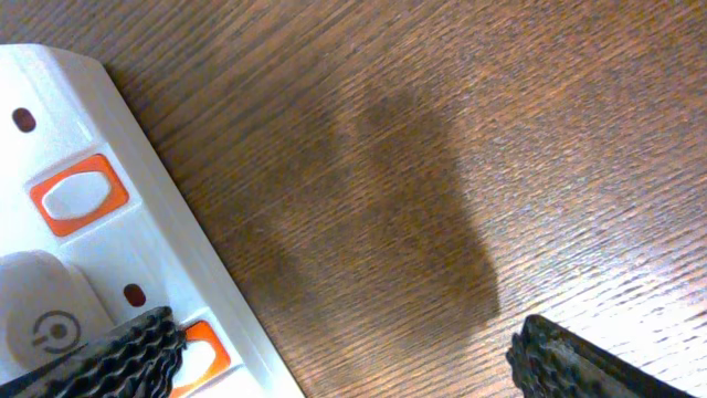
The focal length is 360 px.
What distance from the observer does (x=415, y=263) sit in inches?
4.32

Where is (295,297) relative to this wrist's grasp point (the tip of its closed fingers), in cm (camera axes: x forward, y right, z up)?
(2.3, -1.8, 0.2)

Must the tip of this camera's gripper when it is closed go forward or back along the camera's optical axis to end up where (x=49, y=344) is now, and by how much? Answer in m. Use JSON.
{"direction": "back", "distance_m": 0.020}

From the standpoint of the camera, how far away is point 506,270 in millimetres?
106

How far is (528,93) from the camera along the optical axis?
0.10 meters

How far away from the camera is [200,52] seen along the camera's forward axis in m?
0.11

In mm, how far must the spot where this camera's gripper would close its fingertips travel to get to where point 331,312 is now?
23

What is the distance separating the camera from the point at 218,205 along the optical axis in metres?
0.12

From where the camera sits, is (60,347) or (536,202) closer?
(60,347)

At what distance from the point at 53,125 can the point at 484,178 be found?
0.12 meters

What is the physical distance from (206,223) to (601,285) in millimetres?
122

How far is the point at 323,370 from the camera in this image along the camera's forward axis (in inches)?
4.72

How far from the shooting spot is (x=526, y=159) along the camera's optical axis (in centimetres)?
10.1

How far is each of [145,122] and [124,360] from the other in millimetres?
75

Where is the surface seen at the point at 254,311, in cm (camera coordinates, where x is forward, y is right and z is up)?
(12.0, -3.2, -3.8)

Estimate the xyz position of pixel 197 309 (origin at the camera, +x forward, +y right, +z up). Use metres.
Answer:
(0.098, -0.042, -0.031)

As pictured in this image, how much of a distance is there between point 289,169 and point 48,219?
0.219 feet

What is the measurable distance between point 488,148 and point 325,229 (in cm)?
5.4

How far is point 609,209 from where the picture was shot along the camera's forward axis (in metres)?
0.10

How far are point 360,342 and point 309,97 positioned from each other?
0.08 metres

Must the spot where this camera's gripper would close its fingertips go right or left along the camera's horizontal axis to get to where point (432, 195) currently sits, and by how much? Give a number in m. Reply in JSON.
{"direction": "right", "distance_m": 0.025}

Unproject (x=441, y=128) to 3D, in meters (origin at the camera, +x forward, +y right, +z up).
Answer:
(0.103, 0.026, 0.020)

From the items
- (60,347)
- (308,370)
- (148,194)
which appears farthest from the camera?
(308,370)

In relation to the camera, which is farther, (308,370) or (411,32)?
(308,370)

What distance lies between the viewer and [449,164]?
0.10 metres

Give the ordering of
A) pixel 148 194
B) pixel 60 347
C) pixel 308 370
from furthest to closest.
1. pixel 308 370
2. pixel 148 194
3. pixel 60 347

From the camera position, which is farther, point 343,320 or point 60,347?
point 343,320
